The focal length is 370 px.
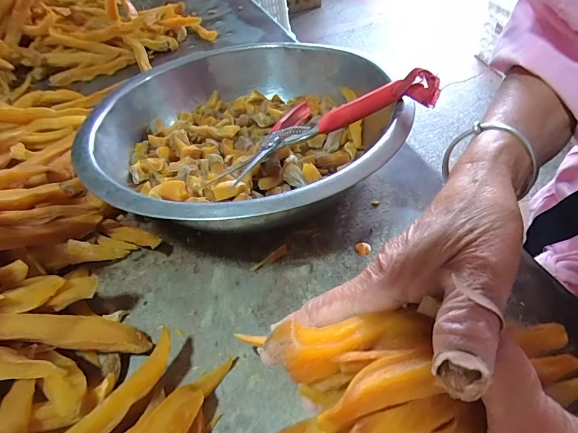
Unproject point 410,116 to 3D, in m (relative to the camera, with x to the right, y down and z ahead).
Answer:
(0.098, -0.081, 0.292)

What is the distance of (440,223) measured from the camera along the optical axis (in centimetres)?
16.9

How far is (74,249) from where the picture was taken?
12.69 inches

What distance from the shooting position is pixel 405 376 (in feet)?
0.448

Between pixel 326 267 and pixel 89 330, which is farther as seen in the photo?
pixel 326 267

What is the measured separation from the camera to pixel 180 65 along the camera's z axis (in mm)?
426

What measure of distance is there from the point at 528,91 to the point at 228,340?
0.278 m

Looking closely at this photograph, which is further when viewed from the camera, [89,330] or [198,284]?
[198,284]

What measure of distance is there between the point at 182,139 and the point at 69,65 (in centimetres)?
42.0

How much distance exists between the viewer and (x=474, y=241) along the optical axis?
15.7 centimetres

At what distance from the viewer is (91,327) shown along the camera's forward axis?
0.864 ft

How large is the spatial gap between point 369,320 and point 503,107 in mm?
180

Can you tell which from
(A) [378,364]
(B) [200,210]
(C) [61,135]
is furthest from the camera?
(C) [61,135]

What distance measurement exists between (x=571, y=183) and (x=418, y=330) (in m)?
0.279

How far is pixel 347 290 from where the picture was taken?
173mm

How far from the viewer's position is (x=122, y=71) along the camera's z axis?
2.026 feet

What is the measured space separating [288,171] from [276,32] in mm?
443

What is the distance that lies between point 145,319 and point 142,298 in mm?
21

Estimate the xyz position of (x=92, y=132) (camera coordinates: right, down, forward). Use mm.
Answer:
(-169, -72, 325)

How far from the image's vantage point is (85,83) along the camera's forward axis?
613mm

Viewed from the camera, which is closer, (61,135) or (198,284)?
(198,284)

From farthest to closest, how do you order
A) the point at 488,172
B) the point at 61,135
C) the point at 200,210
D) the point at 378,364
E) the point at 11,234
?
the point at 61,135 > the point at 11,234 > the point at 200,210 > the point at 488,172 > the point at 378,364

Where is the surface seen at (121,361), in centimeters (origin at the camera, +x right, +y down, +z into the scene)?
(-11.7, 10.2, 26.4)
